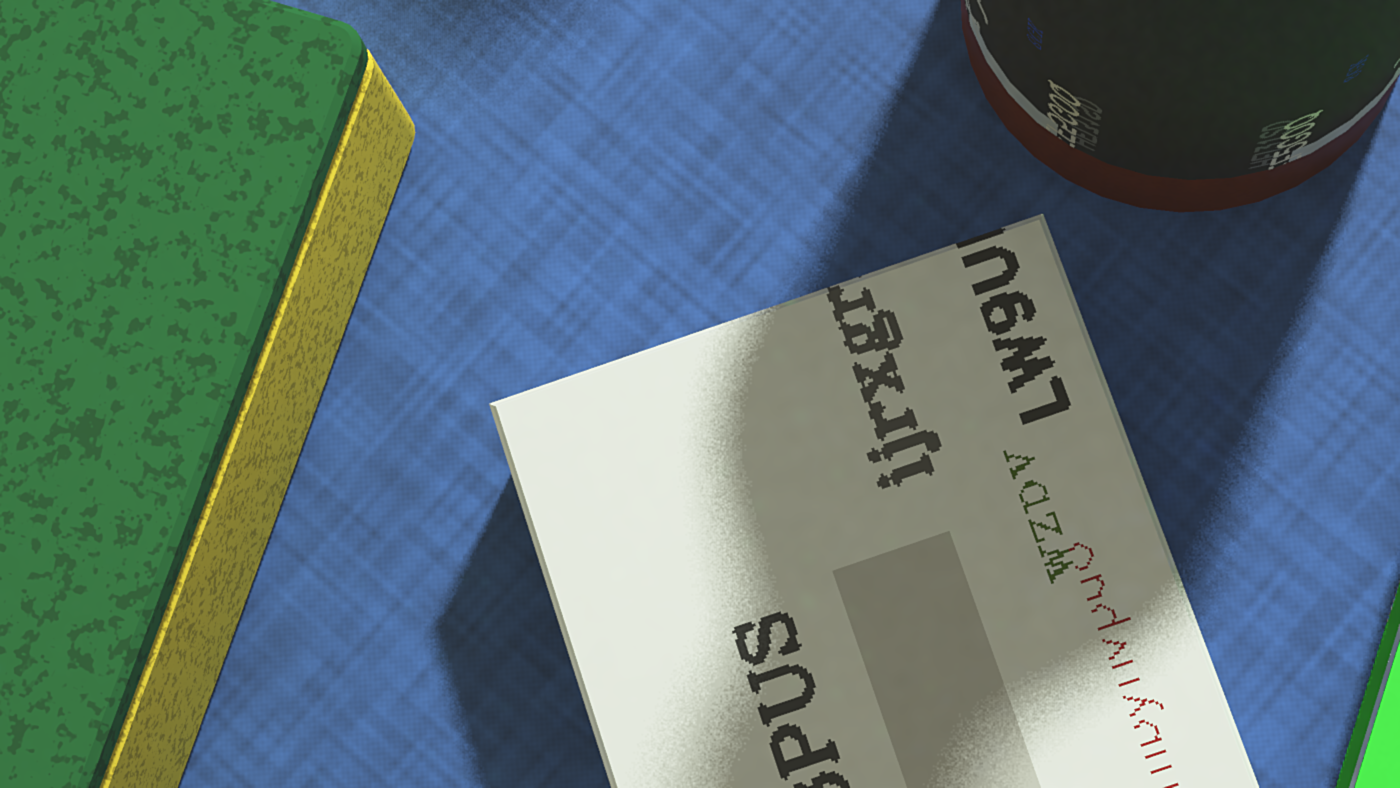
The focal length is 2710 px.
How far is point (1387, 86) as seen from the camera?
339 millimetres

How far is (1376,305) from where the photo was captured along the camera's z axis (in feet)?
1.155

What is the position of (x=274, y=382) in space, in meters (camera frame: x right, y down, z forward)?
(-0.053, -0.001, 0.339)

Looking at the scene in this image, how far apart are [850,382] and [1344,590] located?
71 mm

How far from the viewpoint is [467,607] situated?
0.354 metres

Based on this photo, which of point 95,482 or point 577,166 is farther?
point 577,166

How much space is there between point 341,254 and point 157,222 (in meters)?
0.028

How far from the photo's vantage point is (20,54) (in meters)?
0.337

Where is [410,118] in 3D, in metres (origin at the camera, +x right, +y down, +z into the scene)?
(-0.039, -0.037, 0.365)

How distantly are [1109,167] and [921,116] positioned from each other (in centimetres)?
3.0

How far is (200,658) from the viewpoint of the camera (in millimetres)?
344

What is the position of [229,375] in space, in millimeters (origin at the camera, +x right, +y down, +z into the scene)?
(-56, -2, 325)

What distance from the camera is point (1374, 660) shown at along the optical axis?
1.123 ft

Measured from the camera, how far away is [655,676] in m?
0.321

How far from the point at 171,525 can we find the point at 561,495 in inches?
1.83

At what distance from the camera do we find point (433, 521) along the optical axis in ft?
1.172

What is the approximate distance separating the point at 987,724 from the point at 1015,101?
0.270 feet

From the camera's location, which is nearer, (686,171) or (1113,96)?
(1113,96)

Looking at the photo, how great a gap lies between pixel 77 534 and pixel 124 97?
5.5 cm

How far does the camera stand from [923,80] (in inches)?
14.34

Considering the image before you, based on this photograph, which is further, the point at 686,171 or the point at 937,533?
the point at 686,171
